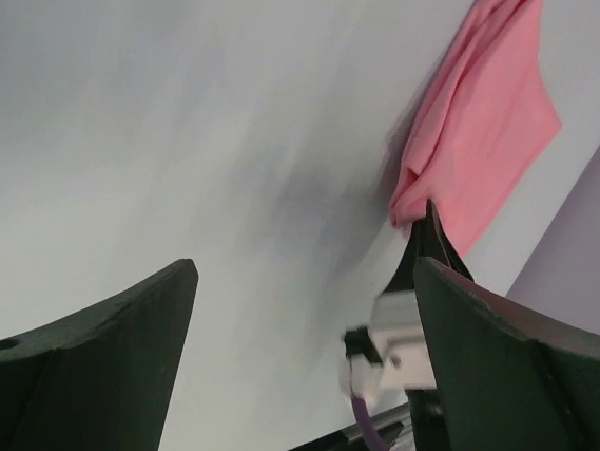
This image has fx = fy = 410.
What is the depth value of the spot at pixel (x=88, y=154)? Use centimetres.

~18.1 cm.

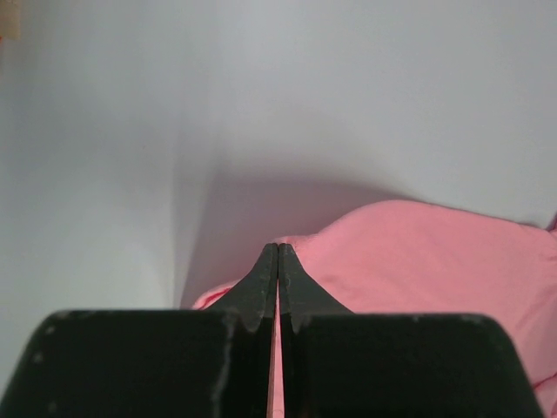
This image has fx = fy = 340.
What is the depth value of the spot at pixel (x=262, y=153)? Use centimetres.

~21.6 cm.

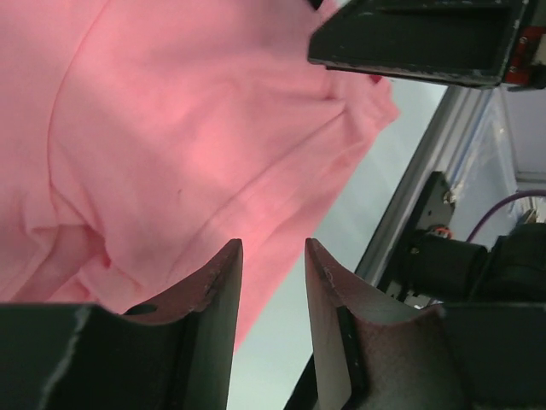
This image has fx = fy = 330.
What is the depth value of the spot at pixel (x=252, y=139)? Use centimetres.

~19.4 cm.

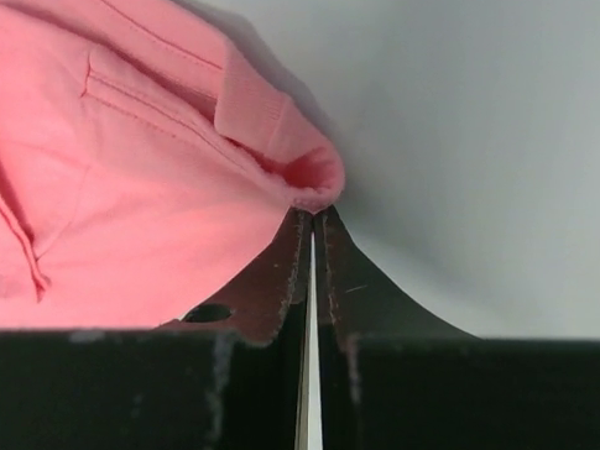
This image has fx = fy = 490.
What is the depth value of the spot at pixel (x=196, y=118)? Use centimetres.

~16.6 cm.

